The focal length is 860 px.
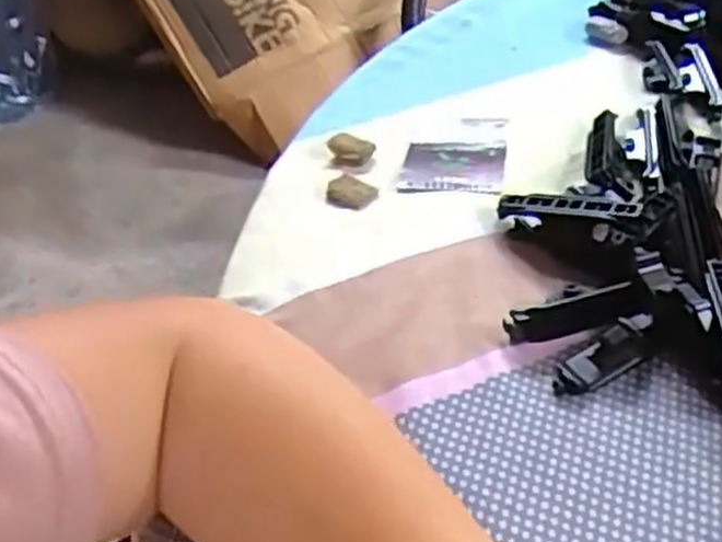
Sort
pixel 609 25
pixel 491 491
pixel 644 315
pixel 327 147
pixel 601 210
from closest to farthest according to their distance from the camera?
pixel 491 491
pixel 644 315
pixel 601 210
pixel 327 147
pixel 609 25

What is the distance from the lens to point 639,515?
0.34 m

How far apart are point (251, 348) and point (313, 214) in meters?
0.18

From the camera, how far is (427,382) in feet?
1.30

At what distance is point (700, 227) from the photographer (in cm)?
46.2

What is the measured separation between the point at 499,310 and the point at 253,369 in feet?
0.47

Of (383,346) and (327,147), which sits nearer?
(383,346)

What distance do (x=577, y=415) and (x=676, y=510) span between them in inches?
2.28

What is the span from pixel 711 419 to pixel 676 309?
0.179 ft

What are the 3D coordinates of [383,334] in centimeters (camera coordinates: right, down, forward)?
(1.1, 3.0, 40.9)

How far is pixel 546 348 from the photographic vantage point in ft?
1.34

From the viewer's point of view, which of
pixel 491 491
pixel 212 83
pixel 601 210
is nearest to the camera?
pixel 491 491

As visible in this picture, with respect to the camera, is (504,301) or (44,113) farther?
(44,113)

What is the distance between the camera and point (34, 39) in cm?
230.1

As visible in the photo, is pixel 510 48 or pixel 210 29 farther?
pixel 210 29

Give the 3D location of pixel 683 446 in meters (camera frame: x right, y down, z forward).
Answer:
(0.139, 0.075, 0.364)

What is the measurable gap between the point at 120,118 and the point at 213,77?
0.63 metres

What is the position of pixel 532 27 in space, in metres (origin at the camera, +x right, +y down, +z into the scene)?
(0.138, -0.196, 0.685)

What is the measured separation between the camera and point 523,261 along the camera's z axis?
460 millimetres

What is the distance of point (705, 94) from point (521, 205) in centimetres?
18.8

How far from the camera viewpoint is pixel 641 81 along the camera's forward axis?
583mm

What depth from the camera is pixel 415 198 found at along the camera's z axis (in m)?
0.51

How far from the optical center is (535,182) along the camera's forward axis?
1.671 feet
